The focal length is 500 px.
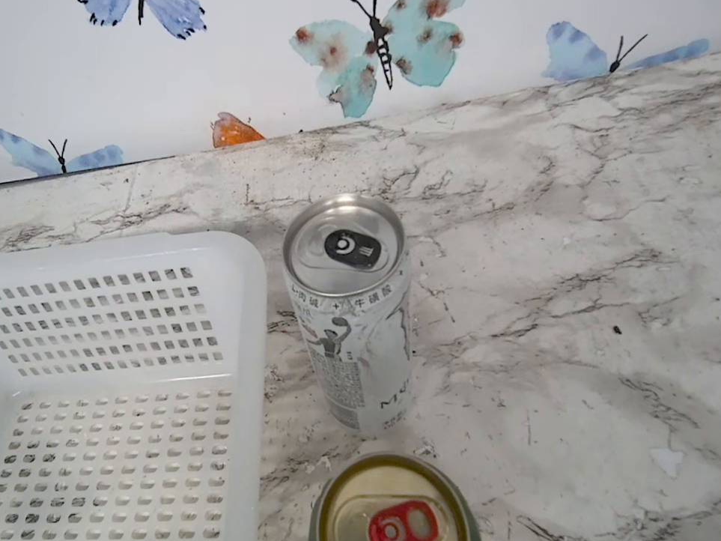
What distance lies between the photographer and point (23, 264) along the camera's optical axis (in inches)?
11.25

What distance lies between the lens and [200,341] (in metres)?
0.324

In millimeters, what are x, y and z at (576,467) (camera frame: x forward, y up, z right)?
(305, -104, 117)

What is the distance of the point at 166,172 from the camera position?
47.8 cm

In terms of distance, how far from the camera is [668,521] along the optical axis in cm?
28.7

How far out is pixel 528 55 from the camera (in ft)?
1.590

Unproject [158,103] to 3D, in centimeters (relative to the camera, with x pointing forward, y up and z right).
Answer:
(47.4, 15.3, -20.0)

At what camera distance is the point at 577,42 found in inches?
18.99

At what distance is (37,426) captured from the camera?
32.6 cm

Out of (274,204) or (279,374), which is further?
(274,204)

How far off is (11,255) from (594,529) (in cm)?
37.2

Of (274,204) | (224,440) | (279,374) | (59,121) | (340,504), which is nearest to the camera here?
(340,504)

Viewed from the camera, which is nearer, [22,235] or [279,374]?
[279,374]

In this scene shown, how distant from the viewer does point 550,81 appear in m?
0.503

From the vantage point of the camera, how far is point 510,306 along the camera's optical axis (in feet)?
1.207

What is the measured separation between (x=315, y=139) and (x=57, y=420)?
32.0cm

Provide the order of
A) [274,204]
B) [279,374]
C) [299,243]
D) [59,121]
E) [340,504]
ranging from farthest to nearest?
[59,121]
[274,204]
[279,374]
[299,243]
[340,504]

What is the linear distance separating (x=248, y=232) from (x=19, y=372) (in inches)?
8.16

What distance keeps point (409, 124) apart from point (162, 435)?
0.332 m

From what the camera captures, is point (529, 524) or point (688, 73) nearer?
point (529, 524)

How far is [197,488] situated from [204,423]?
40 mm

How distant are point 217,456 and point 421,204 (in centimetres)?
24.3

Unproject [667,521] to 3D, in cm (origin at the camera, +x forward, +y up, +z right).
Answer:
(28.7, -12.2, 15.4)
